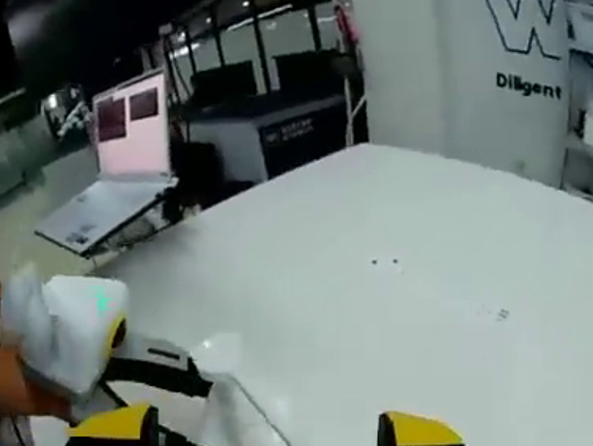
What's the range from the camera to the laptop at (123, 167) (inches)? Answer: 28.9 in.
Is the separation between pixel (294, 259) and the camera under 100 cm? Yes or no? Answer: Yes.
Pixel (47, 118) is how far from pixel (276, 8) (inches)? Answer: 125.0 in.
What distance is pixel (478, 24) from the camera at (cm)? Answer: 195.3 cm.
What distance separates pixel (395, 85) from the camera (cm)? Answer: 249.7 cm.
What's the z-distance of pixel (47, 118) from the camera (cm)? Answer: 320.8 cm.
